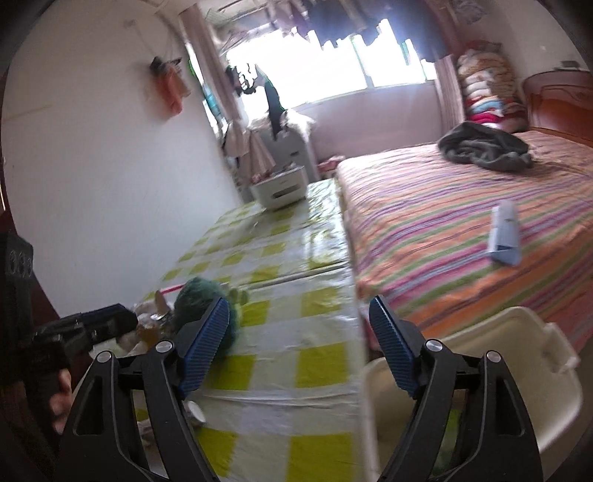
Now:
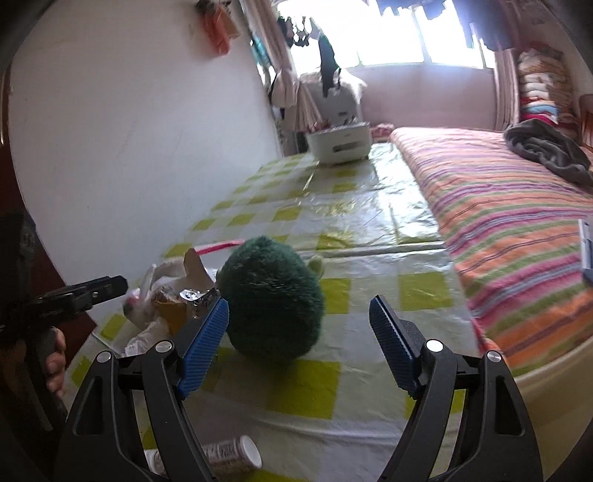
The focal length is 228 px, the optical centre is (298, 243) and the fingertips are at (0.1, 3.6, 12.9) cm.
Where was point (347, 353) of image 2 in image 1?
[261, 349]
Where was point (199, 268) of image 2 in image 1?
[163, 304]
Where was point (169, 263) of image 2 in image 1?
[146, 304]
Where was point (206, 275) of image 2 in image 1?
[168, 307]
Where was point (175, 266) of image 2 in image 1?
[150, 306]
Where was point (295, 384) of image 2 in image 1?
[226, 371]
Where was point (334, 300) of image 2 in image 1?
[257, 316]
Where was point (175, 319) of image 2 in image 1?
[151, 339]
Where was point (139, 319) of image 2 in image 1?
[127, 345]
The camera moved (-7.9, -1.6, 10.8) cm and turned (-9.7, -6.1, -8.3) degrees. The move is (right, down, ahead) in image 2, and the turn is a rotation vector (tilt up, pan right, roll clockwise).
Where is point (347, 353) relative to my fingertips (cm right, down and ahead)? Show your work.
Match in image 1: (261, 349)
Lens distortion: too large to triangulate
Depth: about 18.3 cm
Right of the camera: about 4.4 cm
Down from the camera: about 9.9 cm
From the fingertips = (right, down, depth) - fingertips = (4.4, 9.9, 18.3) - (0.1, 3.6, 12.9) = (4.3, 6.3, 5.4) cm
Between the fingers? no
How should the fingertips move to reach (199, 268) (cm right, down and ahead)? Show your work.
Match in image 1: (163, 304)
Lens distortion: too large to triangulate
Depth: about 22.7 cm
Right of the camera: about -10.6 cm
Down from the camera: about 2.7 cm
From the fingertips = (right, down, depth) - fingertips = (-10.6, 2.7, 22.7) - (0.1, 3.6, 12.9) = (-10.7, -0.9, 9.8) cm
Between the fingers? no
